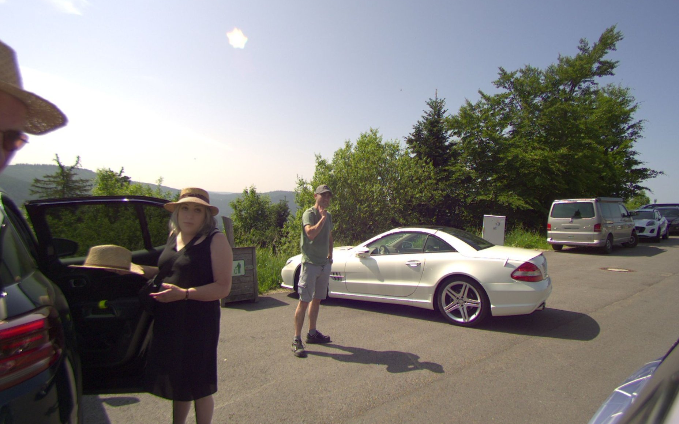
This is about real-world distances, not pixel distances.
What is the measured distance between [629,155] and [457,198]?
1386cm

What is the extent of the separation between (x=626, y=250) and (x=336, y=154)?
14.0m

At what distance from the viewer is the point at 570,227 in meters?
13.6

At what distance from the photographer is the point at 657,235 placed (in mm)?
16862

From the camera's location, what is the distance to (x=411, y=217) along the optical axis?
19629 millimetres

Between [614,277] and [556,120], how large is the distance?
15.3m

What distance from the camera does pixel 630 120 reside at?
24.4m

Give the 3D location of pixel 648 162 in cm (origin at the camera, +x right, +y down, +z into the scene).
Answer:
(1960, -300, 2323)

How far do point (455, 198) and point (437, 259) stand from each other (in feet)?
52.5

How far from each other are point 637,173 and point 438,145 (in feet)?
41.8

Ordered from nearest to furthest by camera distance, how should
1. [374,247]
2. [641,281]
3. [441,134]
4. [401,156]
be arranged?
[374,247] → [641,281] → [401,156] → [441,134]

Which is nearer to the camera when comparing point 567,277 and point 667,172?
point 567,277

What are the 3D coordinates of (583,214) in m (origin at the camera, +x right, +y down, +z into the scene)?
(8.75, 0.08, 13.10)

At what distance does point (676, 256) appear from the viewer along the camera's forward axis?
12.0m

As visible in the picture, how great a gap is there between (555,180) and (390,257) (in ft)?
50.7

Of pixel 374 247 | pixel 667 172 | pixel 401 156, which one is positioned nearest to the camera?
pixel 374 247

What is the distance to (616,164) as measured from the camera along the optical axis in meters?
22.9

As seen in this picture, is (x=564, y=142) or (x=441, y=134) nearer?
(x=564, y=142)

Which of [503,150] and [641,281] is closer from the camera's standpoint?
[641,281]

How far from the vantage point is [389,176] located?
16.8 meters

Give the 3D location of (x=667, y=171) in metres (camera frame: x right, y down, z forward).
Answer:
(21.79, -2.57, 24.42)

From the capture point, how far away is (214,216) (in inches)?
84.3

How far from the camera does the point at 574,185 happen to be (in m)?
21.0
